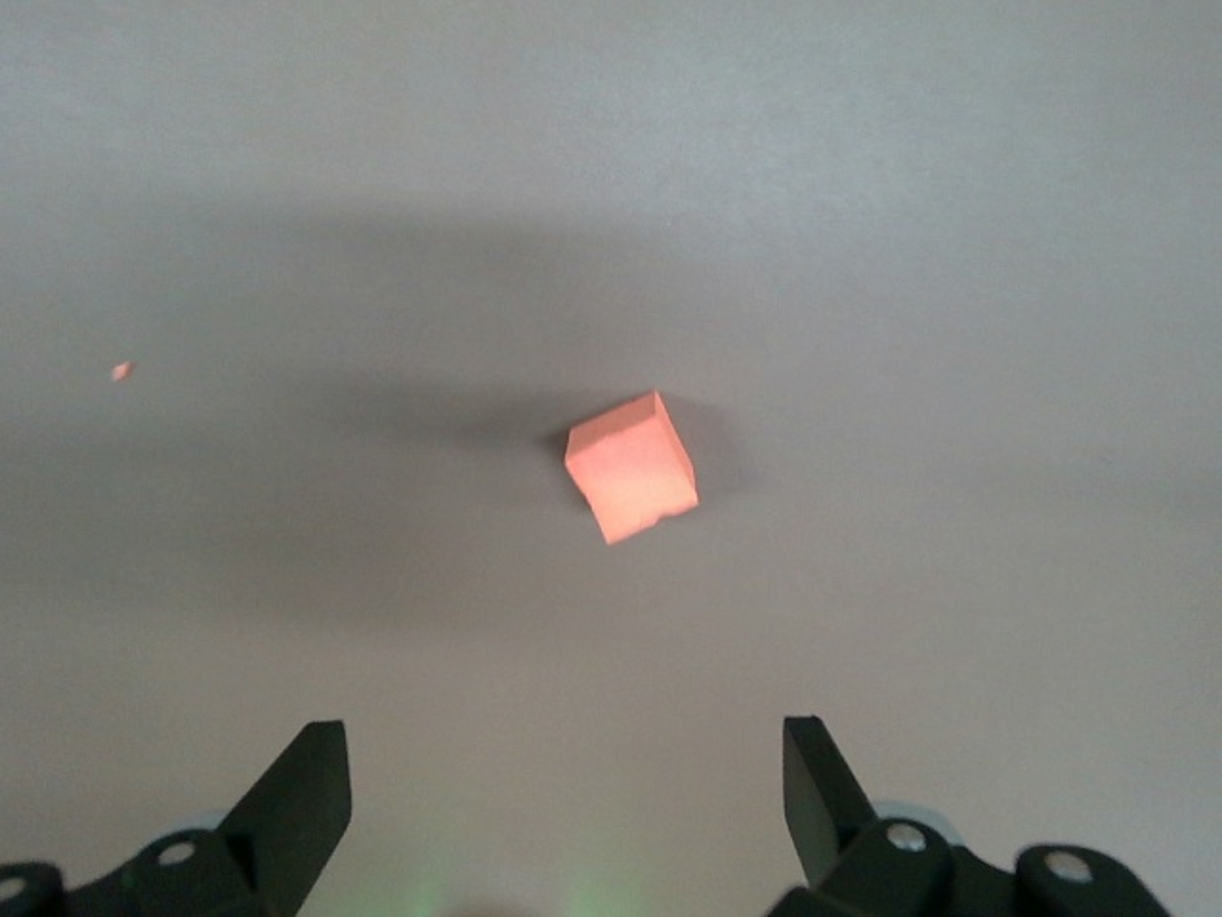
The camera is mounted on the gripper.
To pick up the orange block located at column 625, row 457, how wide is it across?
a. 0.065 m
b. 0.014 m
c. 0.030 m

a. 0.065 m

